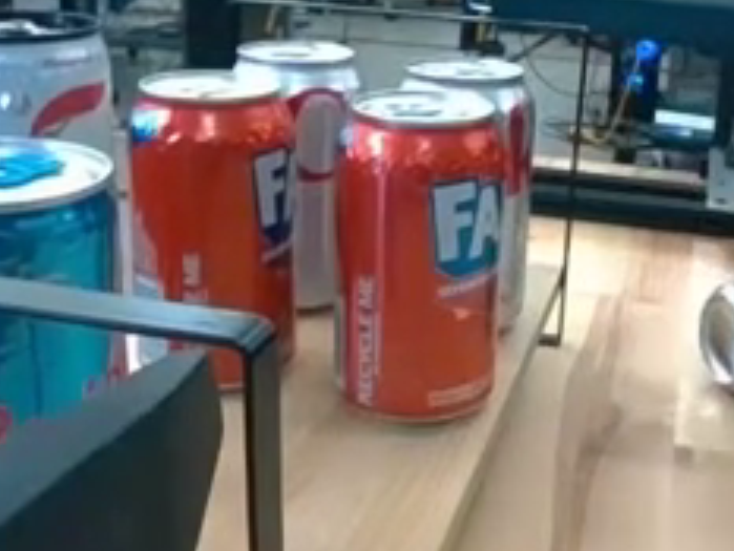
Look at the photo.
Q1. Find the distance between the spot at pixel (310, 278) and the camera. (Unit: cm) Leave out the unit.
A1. 45.4

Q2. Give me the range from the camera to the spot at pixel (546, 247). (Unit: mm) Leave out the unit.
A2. 735

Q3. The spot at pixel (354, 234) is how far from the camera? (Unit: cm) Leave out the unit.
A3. 38.7

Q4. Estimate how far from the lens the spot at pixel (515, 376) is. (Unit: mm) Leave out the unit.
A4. 452

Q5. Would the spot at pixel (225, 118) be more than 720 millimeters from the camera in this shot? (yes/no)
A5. No.

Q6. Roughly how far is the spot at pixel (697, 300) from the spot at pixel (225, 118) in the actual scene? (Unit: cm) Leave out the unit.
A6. 37.5

